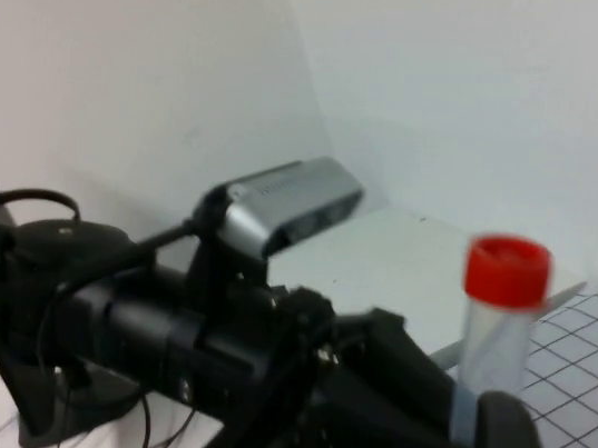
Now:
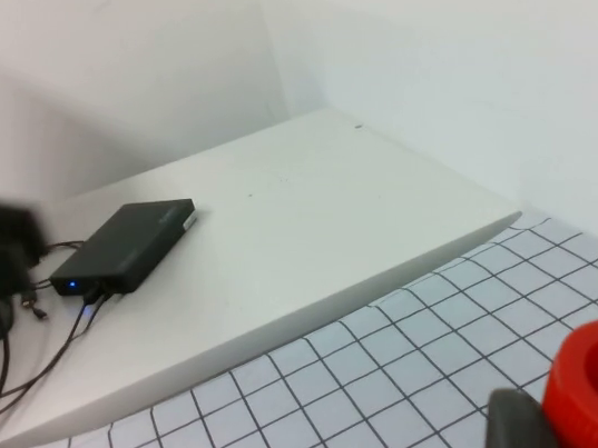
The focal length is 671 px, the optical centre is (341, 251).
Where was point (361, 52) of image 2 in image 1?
[424, 156]
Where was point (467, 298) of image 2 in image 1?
[544, 351]
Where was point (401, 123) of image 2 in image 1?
[463, 213]
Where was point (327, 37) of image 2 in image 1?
[391, 145]
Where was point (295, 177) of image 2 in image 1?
[371, 263]
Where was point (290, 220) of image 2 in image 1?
[373, 298]
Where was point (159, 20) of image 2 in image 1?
[243, 139]
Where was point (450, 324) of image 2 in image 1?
[533, 372]
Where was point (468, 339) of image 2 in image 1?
[551, 383]
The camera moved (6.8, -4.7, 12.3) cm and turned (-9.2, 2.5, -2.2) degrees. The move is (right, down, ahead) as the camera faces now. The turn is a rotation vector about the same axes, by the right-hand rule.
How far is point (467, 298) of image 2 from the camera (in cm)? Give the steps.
Match in image 1: (544, 351)
Lens distortion: small
Corrected for the turn = (544, 351) rotated by (9.2, -2.5, 2.2) degrees = (508, 249)
Parallax in y = 249 - 298 = -49 px
Pixels from centre = 249 - 251 = -2 px
Depth = (focal length × move down - pixels from centre × move ahead) / parallax = (671 × (-4.7) - (-2) × 12.3) / (-49) = (-3153.7 - (-24.6)) / (-49) = -3129.1 / (-49) = 63.9 cm
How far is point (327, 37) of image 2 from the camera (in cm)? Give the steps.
Match in image 1: (391, 145)
Lens distortion: small
Corrected for the turn = (391, 145) rotated by (9.2, -2.5, 2.2) degrees = (369, 33)
Parallax in x = 369 - 327 = 42 px
Pixels from centre = 369 - 341 = 28 px
Depth = (focal length × move right - pixels from centre × move ahead) / parallax = (671 × 6.8 - 28 × 12.3) / 42 = (4562.8 - 344.4) / 42 = 4218.4 / 42 = 100.4 cm
